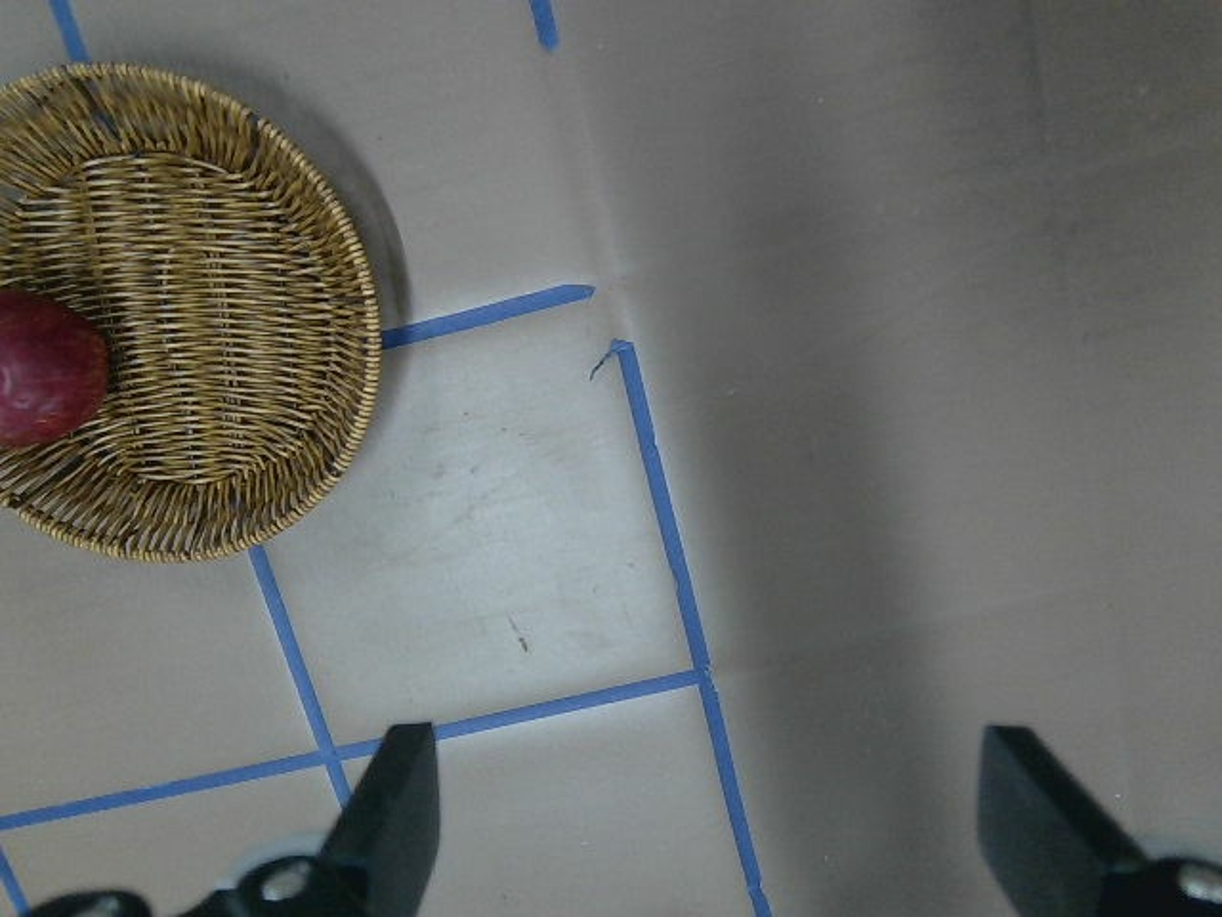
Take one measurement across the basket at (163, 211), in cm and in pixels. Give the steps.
True size ≈ 24.4 cm
Edges: (189, 79), (189, 558)
Size in the image = 558 − 79 = 479 px
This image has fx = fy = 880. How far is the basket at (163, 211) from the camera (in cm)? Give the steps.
Depth = focal length × true size / size in the image = 880 × 24.4 / 479 = 44.8 cm
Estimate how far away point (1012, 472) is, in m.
0.50
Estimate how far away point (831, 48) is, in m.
0.45
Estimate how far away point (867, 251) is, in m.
0.47
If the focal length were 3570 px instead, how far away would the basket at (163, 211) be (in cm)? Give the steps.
Depth = focal length × true size / size in the image = 3570 × 24.4 / 479 = 181.9 cm
